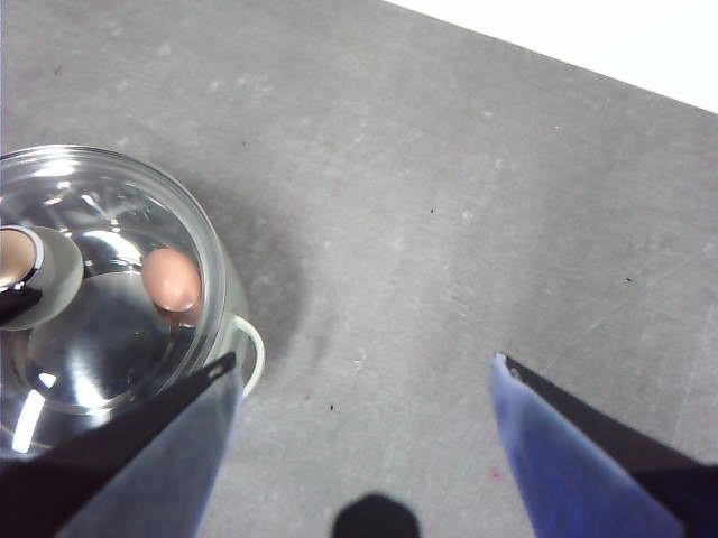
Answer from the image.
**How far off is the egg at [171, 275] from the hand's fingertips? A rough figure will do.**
Approx. 32cm.

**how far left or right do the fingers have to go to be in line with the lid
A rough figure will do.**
23cm left.

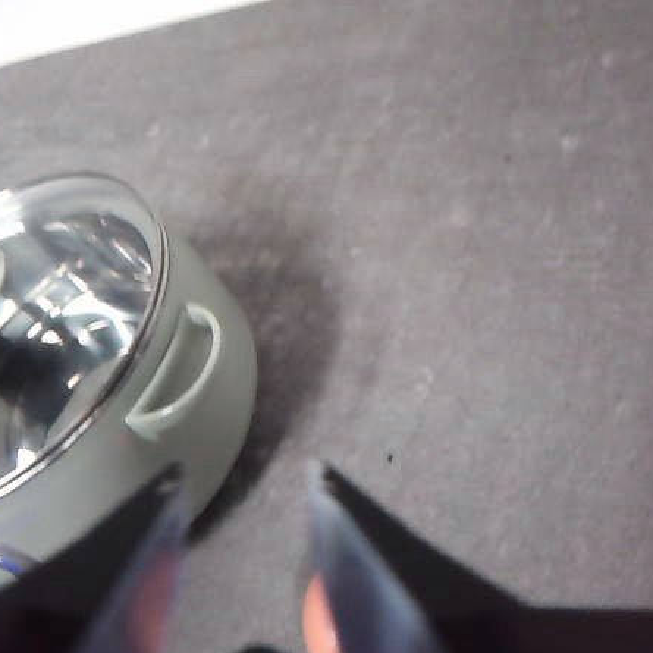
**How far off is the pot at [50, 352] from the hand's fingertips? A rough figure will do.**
Approx. 40cm.

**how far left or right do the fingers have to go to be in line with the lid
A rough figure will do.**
17cm left.

